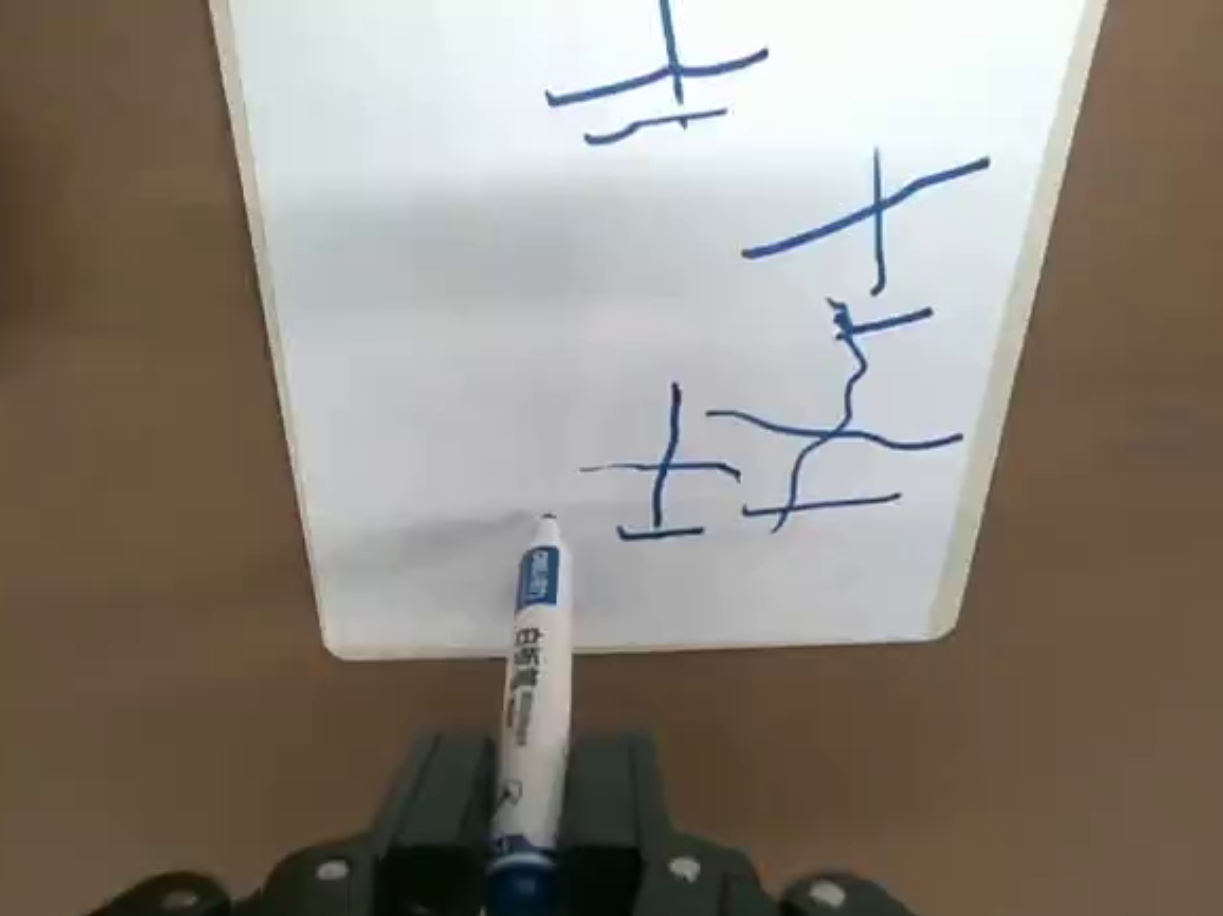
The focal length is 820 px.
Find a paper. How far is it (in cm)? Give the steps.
Pixel: (669, 273)
Endpoints: (269, 328), (1023, 328)
Size in pixels = 1023 - 269 = 754 px
Real size ≈ 21.9 cm
Distance = focal length * real size / size in pixels = 820 * 21.9 / 754 = 23.8 cm
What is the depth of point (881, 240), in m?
0.228
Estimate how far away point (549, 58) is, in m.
0.203
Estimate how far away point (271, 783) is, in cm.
31.1
